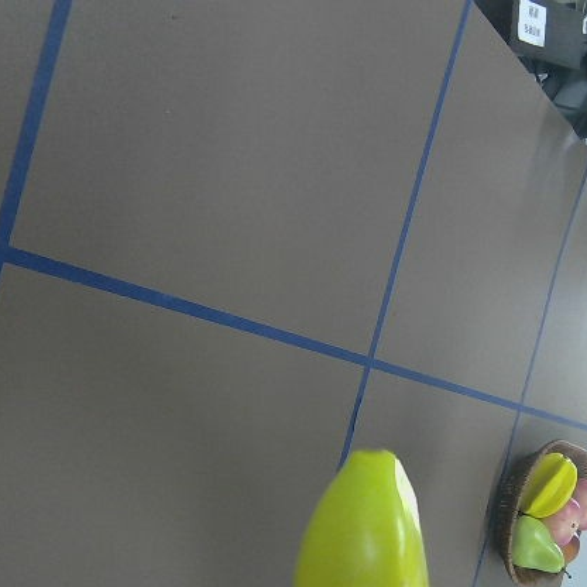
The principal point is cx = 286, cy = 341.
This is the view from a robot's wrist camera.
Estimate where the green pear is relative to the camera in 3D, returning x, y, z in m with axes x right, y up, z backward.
(0.364, -0.306, -0.956)

